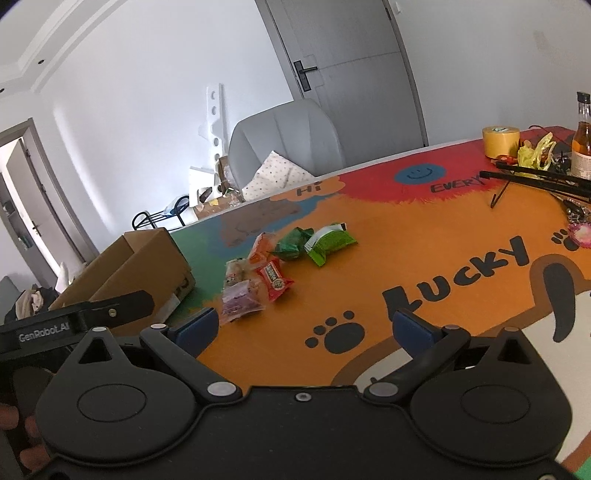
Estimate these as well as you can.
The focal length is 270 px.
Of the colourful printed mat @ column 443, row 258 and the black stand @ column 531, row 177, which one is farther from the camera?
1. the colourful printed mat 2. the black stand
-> 2
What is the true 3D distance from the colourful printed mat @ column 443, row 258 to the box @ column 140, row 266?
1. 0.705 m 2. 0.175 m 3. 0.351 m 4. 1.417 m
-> 3
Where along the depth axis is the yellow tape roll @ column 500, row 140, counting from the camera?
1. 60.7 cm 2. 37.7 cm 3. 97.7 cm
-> 2
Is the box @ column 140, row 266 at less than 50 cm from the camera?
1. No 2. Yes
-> 2
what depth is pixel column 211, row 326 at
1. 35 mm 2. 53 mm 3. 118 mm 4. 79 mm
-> 3
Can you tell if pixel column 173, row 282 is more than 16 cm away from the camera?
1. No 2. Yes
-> 2
